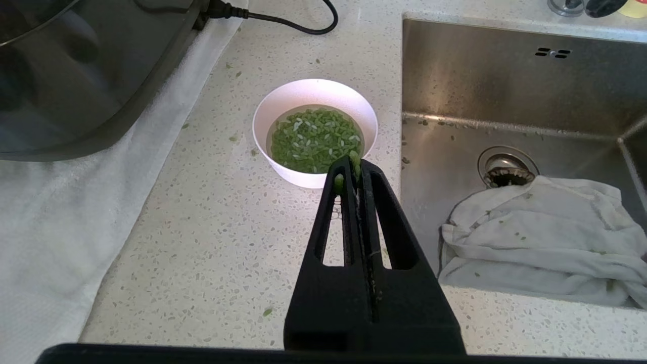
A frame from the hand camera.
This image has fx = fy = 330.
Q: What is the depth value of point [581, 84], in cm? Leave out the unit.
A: 52.3
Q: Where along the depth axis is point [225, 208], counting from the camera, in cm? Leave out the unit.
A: 32.9
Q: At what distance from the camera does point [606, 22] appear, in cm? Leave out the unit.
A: 45.8
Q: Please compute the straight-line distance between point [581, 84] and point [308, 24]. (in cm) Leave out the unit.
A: 45.2
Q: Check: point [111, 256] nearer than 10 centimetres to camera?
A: No.
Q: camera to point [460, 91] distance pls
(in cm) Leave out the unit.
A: 55.9
